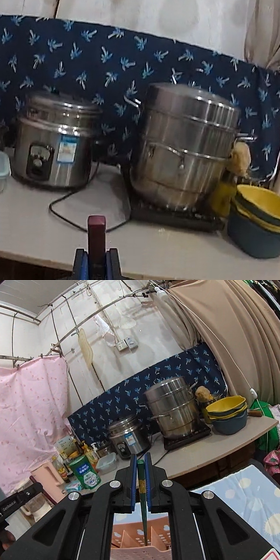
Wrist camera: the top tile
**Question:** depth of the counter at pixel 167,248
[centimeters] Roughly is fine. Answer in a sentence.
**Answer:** The counter at pixel 167,248 appears at a camera distance of 68 cm.

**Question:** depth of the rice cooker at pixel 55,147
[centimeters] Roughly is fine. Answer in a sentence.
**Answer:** The rice cooker at pixel 55,147 appears at a camera distance of 78 cm.

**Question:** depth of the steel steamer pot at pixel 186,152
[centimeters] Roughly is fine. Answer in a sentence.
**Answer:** The steel steamer pot at pixel 186,152 appears at a camera distance of 70 cm.

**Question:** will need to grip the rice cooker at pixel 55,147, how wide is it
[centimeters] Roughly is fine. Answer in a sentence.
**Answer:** The rice cooker at pixel 55,147 is approximately 21 cm in width.

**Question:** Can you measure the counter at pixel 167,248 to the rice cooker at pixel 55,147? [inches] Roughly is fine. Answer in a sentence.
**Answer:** From the counter at pixel 167,248 to the rice cooker at pixel 55,147 it is 15 in.

